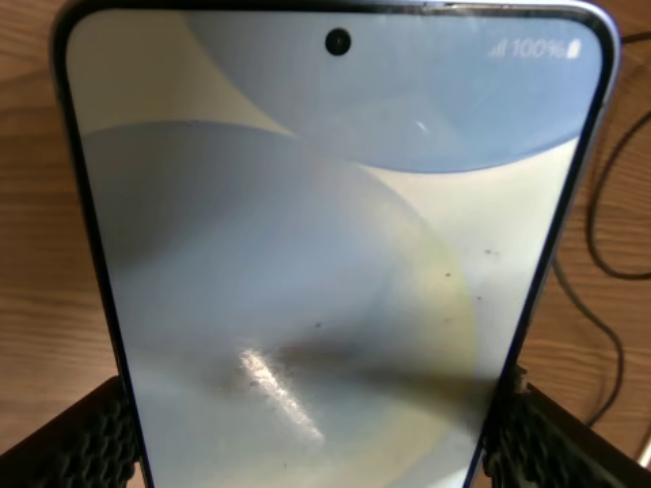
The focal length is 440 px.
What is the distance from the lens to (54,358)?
0.819ft

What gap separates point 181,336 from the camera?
0.078 metres

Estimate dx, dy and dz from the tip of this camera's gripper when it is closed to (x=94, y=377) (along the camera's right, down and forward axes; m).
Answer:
(-0.135, 0.049, 0.166)

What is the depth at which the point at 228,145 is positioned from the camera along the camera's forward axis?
0.204 ft

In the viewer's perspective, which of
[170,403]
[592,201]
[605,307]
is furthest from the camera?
[605,307]

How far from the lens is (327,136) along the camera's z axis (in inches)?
2.44

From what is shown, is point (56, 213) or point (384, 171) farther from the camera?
point (56, 213)

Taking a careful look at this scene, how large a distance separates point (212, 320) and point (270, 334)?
1.1cm

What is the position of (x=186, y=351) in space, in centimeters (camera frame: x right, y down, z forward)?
(-2.6, 2.0, 8.0)

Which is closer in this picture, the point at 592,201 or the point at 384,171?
the point at 384,171

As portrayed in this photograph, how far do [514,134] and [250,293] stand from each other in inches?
1.85

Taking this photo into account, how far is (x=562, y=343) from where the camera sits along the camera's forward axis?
1.286ft

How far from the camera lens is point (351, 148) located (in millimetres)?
63

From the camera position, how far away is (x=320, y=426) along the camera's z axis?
0.297ft

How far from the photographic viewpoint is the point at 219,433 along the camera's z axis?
0.091 metres

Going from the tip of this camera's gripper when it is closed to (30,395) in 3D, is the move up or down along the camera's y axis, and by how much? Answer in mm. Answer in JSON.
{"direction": "down", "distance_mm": 57}

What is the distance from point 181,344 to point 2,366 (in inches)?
9.24

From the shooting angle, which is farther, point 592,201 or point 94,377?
point 592,201

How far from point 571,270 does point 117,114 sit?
15.26 inches

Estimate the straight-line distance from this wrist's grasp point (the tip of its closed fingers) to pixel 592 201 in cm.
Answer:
34.4

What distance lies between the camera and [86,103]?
0.192 feet

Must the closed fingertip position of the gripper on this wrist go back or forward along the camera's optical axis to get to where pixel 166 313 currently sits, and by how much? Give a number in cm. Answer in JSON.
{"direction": "back", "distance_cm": 2.0}

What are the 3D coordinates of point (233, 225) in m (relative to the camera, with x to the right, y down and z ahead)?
(-0.014, -0.003, 0.068)

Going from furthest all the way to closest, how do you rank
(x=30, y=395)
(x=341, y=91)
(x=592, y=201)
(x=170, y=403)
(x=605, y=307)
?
(x=605, y=307) > (x=592, y=201) > (x=30, y=395) > (x=170, y=403) > (x=341, y=91)

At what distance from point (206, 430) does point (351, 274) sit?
0.156 feet

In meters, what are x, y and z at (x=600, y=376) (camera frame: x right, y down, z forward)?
(0.253, 0.122, 0.422)

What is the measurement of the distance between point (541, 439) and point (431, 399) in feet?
0.068
